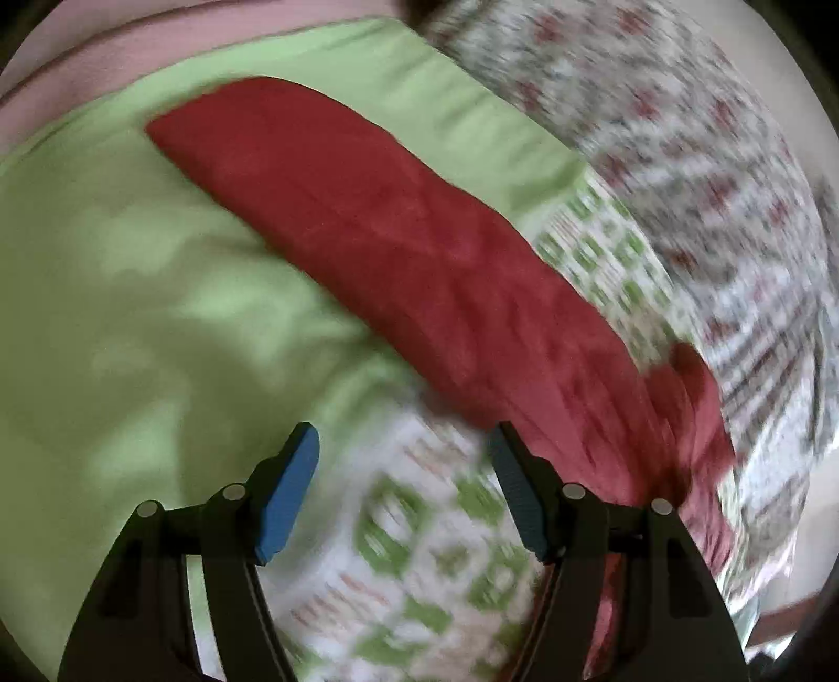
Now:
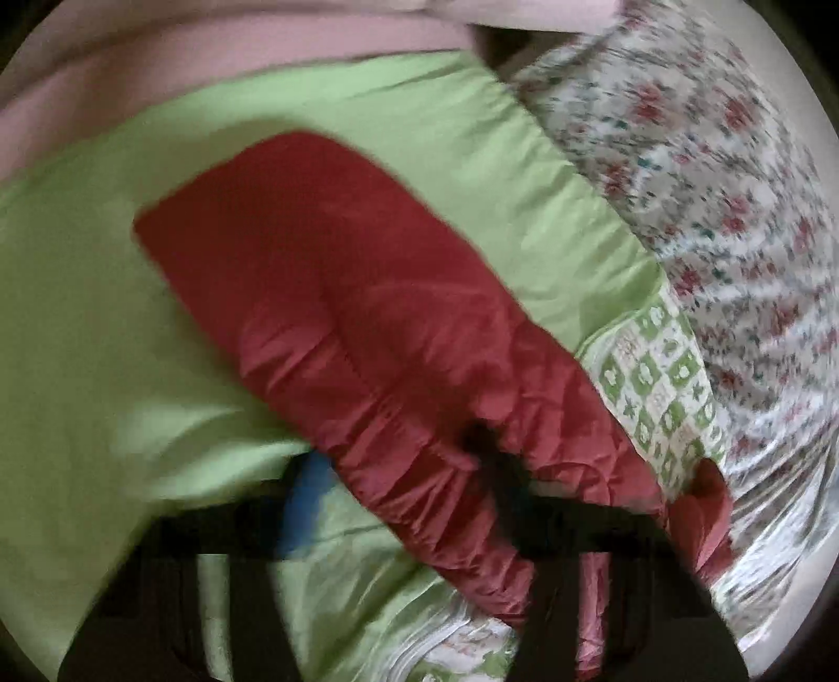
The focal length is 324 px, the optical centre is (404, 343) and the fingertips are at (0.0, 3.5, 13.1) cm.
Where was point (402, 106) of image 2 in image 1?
[338, 60]
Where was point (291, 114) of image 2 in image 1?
[251, 71]
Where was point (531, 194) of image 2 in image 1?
[450, 112]
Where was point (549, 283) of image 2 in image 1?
[474, 174]
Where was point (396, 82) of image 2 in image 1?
[331, 43]
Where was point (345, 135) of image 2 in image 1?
[292, 81]
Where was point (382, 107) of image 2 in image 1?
[322, 62]
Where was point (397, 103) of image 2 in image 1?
[333, 58]
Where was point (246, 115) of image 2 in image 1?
[217, 74]
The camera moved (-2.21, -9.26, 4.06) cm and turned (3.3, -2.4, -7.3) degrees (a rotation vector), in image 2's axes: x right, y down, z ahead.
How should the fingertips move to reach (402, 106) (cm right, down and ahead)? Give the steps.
Same point in image 1: (338, 60)
Lens distortion: too large to triangulate
Depth ≈ 20.8 cm
Right of the camera ≈ -0.1 cm
Down from the camera ≈ -18.8 cm
Offset = (right, down, depth) − fingertips = (-0.1, -18.8, 20.8) − (0.0, 3.5, 13.1) = (-0.1, -22.3, 7.7) cm
Would the fingertips close on that exact spot? no
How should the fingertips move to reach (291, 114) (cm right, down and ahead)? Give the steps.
Same point in image 1: (251, 71)
Lens distortion: too large to triangulate
Depth ≈ 15.5 cm
Right of the camera ≈ -7.0 cm
Down from the camera ≈ -14.2 cm
Offset = (right, down, depth) − fingertips = (-7.0, -14.2, 15.5) − (0.0, 3.5, 13.1) = (-7.0, -17.7, 2.4) cm
Would the fingertips close on that exact spot? no
